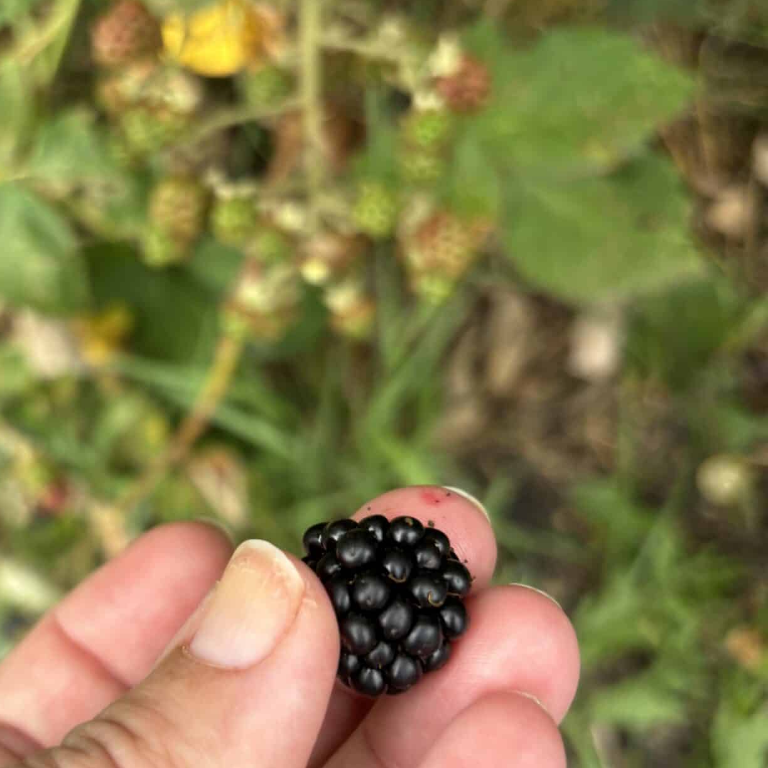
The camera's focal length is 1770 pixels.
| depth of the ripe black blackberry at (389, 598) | 199 mm |
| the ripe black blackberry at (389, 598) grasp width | 20 mm |
